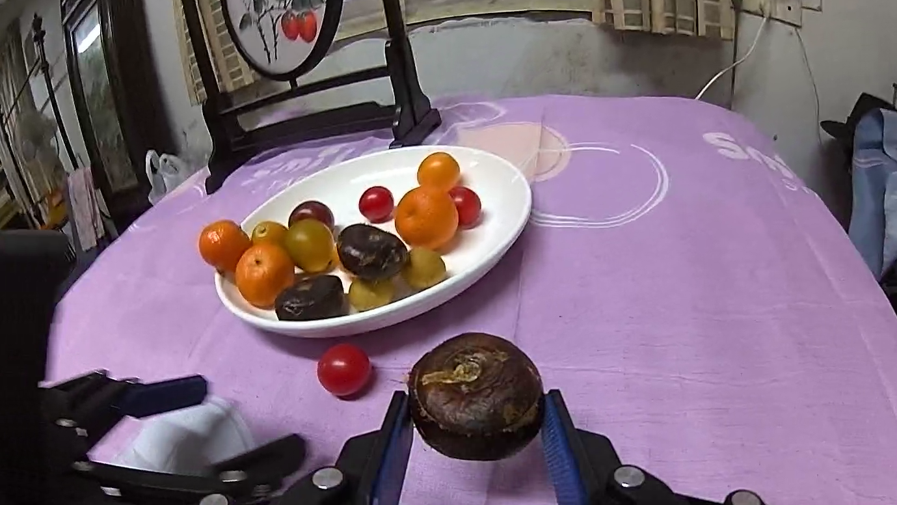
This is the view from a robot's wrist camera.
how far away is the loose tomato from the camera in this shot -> about 0.198 meters
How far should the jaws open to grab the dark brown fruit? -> about 0.039 meters
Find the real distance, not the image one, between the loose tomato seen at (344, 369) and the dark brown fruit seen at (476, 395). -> about 0.114 meters
